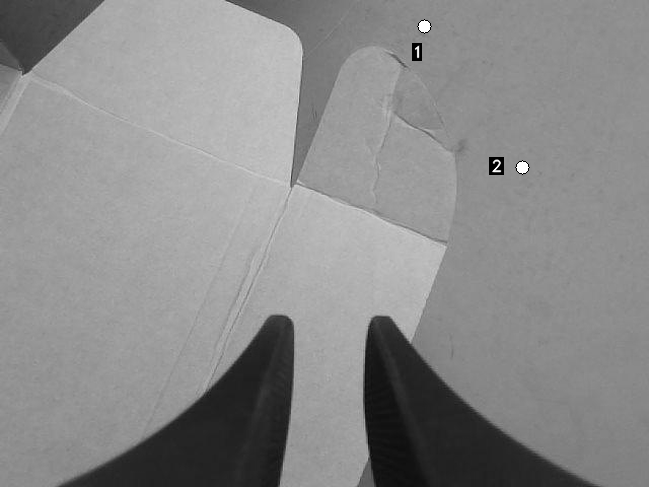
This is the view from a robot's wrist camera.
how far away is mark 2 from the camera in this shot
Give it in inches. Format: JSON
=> {"result_in": 12.0}
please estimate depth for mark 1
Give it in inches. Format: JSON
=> {"result_in": 12.7}
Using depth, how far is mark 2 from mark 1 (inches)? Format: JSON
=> {"result_in": 4.3}
